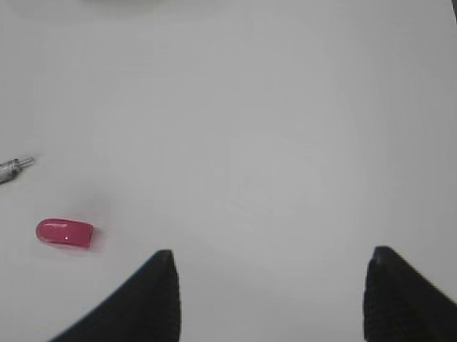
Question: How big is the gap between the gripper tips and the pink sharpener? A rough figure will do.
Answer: Looks like 28 centimetres.

